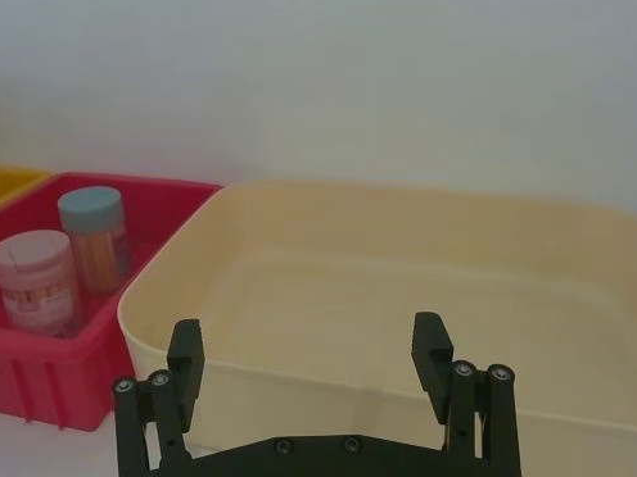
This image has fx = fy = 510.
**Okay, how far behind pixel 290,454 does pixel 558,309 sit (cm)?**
about 31.0 cm

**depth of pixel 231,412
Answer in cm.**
about 24.5 cm

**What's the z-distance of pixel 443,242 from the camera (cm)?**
about 46.0 cm

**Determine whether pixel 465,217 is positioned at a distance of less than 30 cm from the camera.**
no

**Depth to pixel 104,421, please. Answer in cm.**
about 31.3 cm

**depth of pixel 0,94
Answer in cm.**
about 51.5 cm

